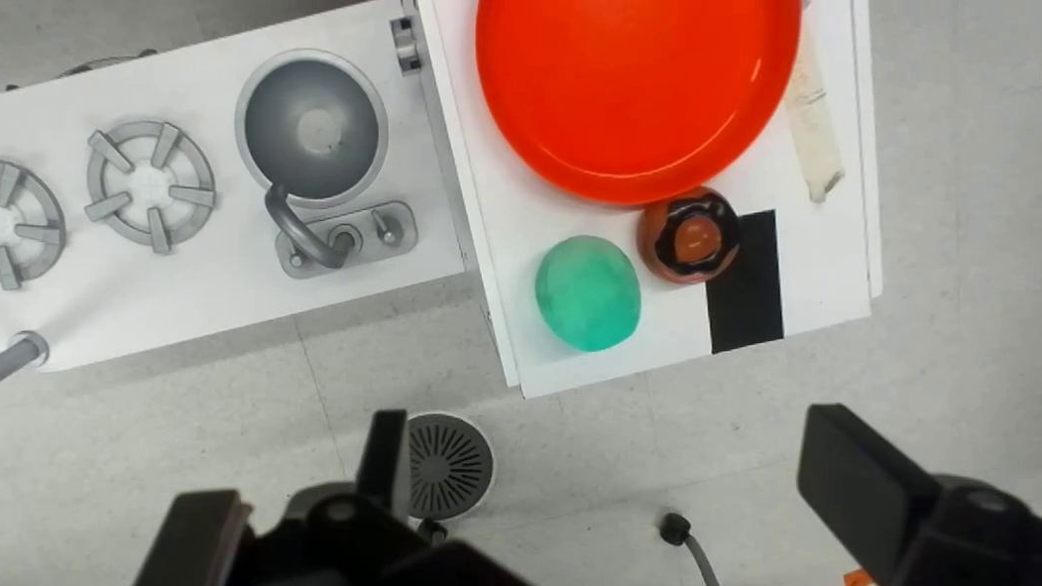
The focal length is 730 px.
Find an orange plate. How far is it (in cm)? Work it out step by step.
Location: (635, 85)
Edge pixels: (488, 102), (778, 102)
Apparent size = 778 - 488 = 290 px
True size ≈ 16.9 cm
Distance = focal length * true size / apparent size = 730 * 16.9 / 290 = 42.5 cm
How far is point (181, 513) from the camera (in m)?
0.111
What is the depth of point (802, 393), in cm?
141.2
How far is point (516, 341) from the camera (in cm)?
48.0
